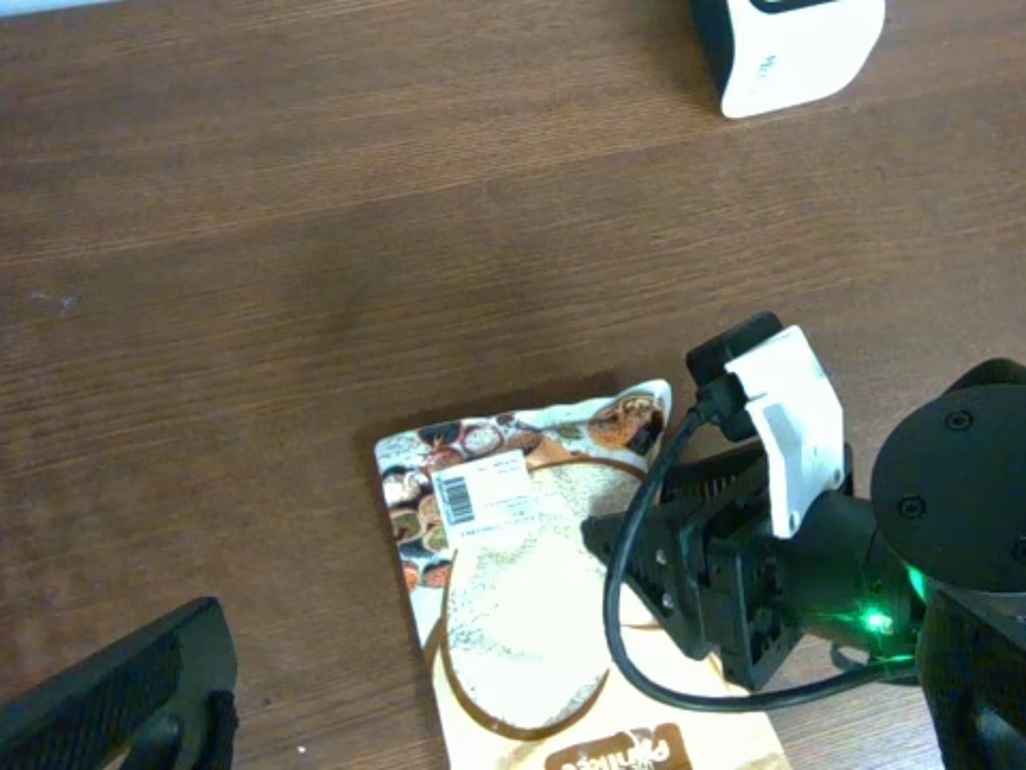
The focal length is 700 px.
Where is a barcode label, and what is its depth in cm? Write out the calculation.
Location: (482, 488)
Opposite edges: (442, 513), (531, 490)
Apparent size = √((531 - 442)² + (513 - 490)²) = 92 px
Actual size ≈ 4.7 cm
Distance from the camera = focal length × actual size / apparent size = 700 × 4.7 / 92 = 35.8 cm
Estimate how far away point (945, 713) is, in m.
0.089
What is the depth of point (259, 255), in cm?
37.7
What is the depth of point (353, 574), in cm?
35.4
